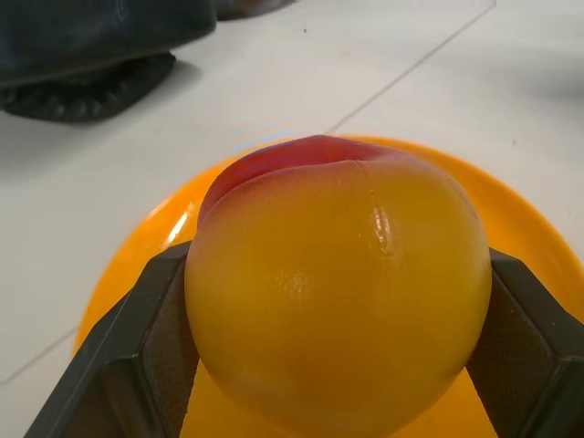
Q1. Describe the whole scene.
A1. A gripper with dark fingers holds a rounded, shiny yellow-orange object with a reddish top. Below it is a round plate on a pale surface with thin lines across it. Part of a dark object is visible at the upper left.

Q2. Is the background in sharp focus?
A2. No, the background looks soft and somewhat blurry.

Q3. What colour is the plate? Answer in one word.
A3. Orange

Q4. What's the camera depth reading for the fruit @ (338, 291)?
A4. 62 mm

Q5. Depth reading at the surface at (114, 324)?
A5. 63 mm

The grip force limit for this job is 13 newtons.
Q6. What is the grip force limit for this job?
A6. 13 newtons

